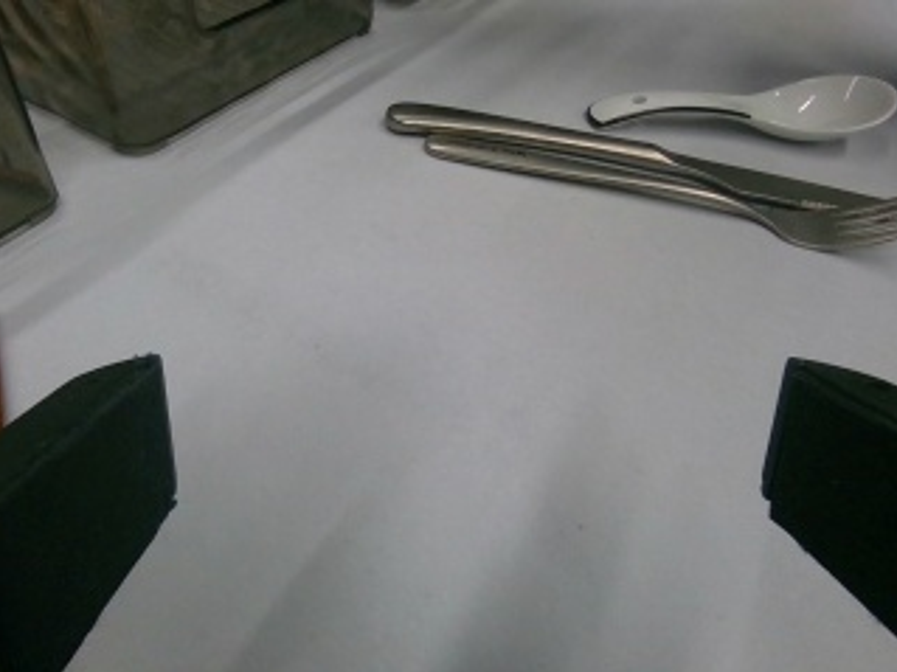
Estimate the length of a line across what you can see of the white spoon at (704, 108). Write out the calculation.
Real size ≈ 13.1 cm
Opposite edges: (591, 108), (895, 108)
Size in the image = 895 - 591 = 304 px
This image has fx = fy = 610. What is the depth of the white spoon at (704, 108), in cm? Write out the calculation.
Distance = focal length · real size / size in the image = 610 · 13.1 / 304 = 26.3 cm
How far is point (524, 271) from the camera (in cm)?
19.9
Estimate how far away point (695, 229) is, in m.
0.23
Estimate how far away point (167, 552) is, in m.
0.13
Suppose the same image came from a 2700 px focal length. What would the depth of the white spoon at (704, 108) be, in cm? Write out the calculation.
Distance = focal length · real size / size in the image = 2700 · 13.1 / 304 = 116.3 cm
